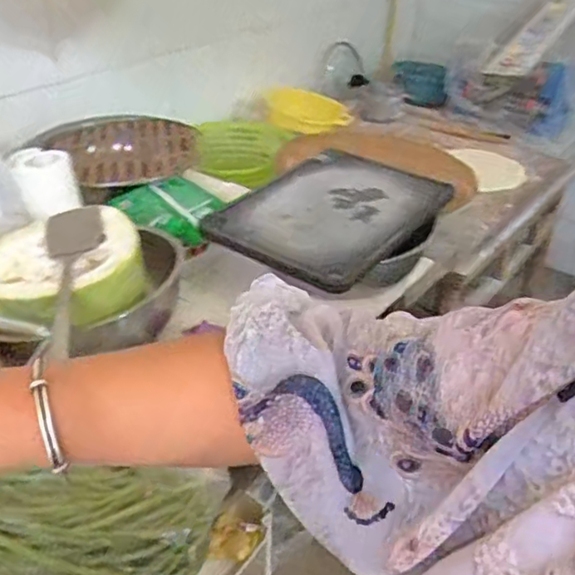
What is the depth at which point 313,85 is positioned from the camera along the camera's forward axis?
2319mm

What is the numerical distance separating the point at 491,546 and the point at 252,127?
63.52 inches

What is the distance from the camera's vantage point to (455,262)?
1328 millimetres

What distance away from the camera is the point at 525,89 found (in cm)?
195.6

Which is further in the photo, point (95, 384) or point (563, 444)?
point (95, 384)

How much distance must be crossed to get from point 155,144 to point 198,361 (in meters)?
1.07

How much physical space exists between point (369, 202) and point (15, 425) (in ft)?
2.63

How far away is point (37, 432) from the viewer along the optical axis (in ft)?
0.94

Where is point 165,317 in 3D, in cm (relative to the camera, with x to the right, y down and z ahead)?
(-17.6, 4.4, 88.0)

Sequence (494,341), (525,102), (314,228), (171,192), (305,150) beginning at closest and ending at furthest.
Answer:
(494,341), (314,228), (171,192), (305,150), (525,102)

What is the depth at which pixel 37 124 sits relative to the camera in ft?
6.30

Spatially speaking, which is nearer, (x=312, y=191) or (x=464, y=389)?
(x=464, y=389)

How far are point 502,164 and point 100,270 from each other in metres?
1.39

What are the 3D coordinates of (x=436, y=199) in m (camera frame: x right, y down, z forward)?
(0.274, -0.163, 1.115)

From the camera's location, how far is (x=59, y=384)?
0.990ft

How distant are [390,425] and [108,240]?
616 millimetres

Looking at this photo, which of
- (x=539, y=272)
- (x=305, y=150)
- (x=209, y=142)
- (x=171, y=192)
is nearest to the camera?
(x=171, y=192)

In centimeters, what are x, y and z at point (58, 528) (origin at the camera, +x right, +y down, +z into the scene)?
(-22.3, 23.5, 59.2)

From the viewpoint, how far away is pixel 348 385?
35.2 centimetres

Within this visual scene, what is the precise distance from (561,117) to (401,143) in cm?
98.9

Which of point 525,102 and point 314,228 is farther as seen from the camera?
point 525,102

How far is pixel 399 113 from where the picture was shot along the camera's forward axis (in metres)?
2.07

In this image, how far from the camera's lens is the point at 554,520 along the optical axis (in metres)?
0.23
